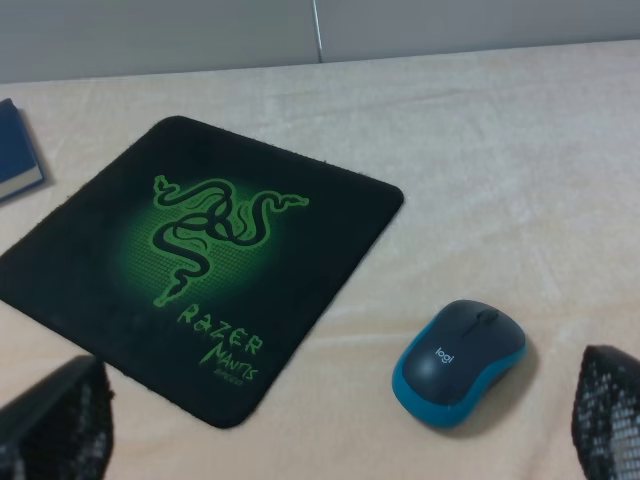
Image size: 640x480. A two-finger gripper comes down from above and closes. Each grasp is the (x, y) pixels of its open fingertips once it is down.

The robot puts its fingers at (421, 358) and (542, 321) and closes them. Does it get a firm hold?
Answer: No

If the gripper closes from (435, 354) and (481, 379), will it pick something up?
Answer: No

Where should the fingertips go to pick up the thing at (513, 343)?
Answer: [[410, 334], [511, 401]]

